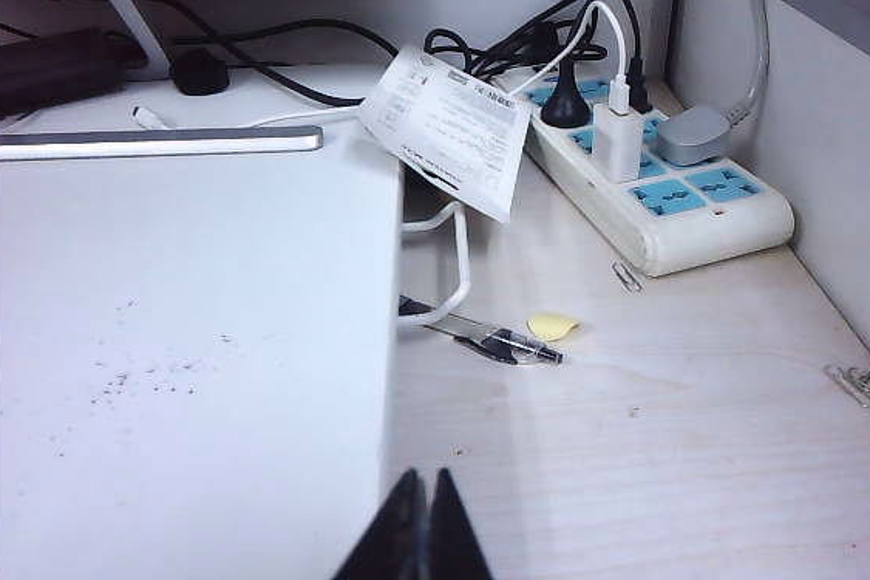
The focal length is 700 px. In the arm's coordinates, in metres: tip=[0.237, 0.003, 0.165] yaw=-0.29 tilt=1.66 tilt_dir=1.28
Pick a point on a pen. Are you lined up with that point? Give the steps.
Pen: at (493, 339)
Where the gripper would land if lowered straight down: below the picture
Gap right in the picture ≈ -0.001 m
Gap up in the picture ≈ 0.222 m
Picture right, in the arm's axes = (cos(yaw), sin(yaw)) = (cos(-0.29), sin(-0.29)) = (0.958, -0.286)
Picture up, in the arm's axes = (-sin(yaw), cos(yaw)) = (0.286, 0.958)
Move = gap right · picture right + gap up · picture up = -0.001 · (0.958, -0.286) + 0.222 · (0.286, 0.958) = (0.063, 0.213) m
Goal = tip + move = (0.237, 0.003) + (0.063, 0.213) = (0.300, 0.216) m
Distance to move = √(0.063² + 0.213²) = 0.222 m
Lined up (within 0.02 m)? 0.222 ≥ 0.02, so no
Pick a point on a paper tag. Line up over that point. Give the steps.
Paper tag: at (450, 133)
Where the gripper would land if lowered straight down: below the picture
Gap right in the picture ≈ -0.028 m
Gap up in the picture ≈ 0.339 m
Picture right, in the arm's axes = (cos(yaw), sin(yaw)) = (cos(-0.29), sin(-0.29)) = (0.958, -0.286)
Picture up, in the arm's axes = (-sin(yaw), cos(yaw)) = (0.286, 0.958)
Move = gap right · picture right + gap up · picture up = -0.028 · (0.958, -0.286) + 0.339 · (0.286, 0.958) = (0.070, 0.333) m
Goal = tip + move = (0.237, 0.003) + (0.070, 0.333) = (0.307, 0.336) m
Distance to move = √(0.070² + 0.333²) = 0.340 m
Lined up before moving (within 0.02 m)? 0.340 ≥ 0.02, so no
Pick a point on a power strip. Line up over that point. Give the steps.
Power strip: at (655, 180)
Where the gripper would land if lowered straight down: below the picture
Gap right in the picture ≈ 0.099 m
Gap up in the picture ≈ 0.333 m
Picture right, in the arm's axes = (cos(yaw), sin(yaw)) = (cos(-0.29), sin(-0.29)) = (0.958, -0.286)
Picture up, in the arm's axes = (-sin(yaw), cos(yaw)) = (0.286, 0.958)
Move = gap right · picture right + gap up · picture up = 0.099 · (0.958, -0.286) + 0.333 · (0.286, 0.958) = (0.190, 0.291) m
Goal = tip + move = (0.237, 0.003) + (0.190, 0.291) = (0.427, 0.294) m
Distance to move = √(0.190² + 0.291²) = 0.348 m
Lined up before moving (within 0.02 m)? 0.348 ≥ 0.02, so no
